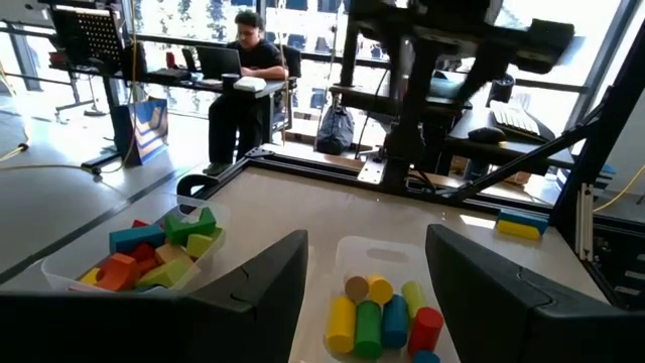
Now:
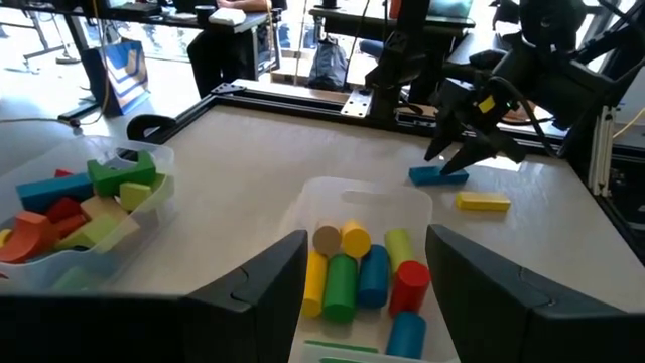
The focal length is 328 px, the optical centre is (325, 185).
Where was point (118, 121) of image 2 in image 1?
[136, 171]
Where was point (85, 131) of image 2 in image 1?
[105, 179]
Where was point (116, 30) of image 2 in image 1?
[143, 89]
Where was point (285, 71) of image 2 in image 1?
[296, 130]
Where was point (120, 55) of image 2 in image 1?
[146, 112]
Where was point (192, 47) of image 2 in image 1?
[214, 108]
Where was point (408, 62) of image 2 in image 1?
[415, 138]
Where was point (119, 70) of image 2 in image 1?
[143, 124]
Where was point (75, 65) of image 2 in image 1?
[101, 117]
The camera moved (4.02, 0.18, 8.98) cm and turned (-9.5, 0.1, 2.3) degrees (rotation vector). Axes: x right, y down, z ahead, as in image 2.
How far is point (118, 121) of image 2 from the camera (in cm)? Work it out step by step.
Match in image 1: (136, 171)
Lens distortion: small
Corrected for the turn = (136, 171) rotated by (9.5, -0.1, -2.3) degrees = (130, 123)
Disparity in x = 130 - 118 = 12 px
Pixels from centre = 130 - 325 = -195 px
Depth = (focal length * move right - pixels from centre * move ahead) / disparity = (328 * 4.02 - (-195) * 8.98) / 12 = (1318.56 - (-1751.1)) / 12 = 3069.66 / 12 = 255.8 cm
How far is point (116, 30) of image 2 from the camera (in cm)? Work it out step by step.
Match in image 1: (143, 89)
Lens distortion: small
Corrected for the turn = (143, 89) rotated by (9.5, -0.1, -2.3) degrees = (125, 34)
Disparity in x = 125 - 116 = 9 px, too small to triangulate
Estimated depth ≈ 250.9 cm
